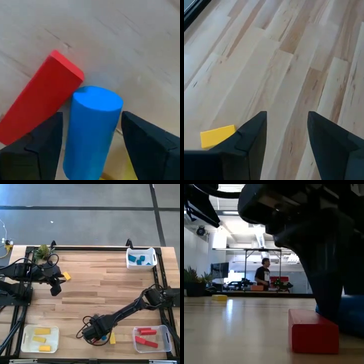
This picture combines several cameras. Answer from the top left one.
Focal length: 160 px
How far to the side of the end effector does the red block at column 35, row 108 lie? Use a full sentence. Lining my fingers up with the red block at column 35, row 108 takes a sideways move of 1.5 in to the left.
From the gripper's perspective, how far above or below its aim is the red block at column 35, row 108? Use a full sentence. In the gripper's frame, the red block at column 35, row 108's up/down displacement from the approach line is 0.3 in up.
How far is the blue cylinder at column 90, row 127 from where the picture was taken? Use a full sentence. From where the picture was taken, the blue cylinder at column 90, row 127 is about 3.6 in away.
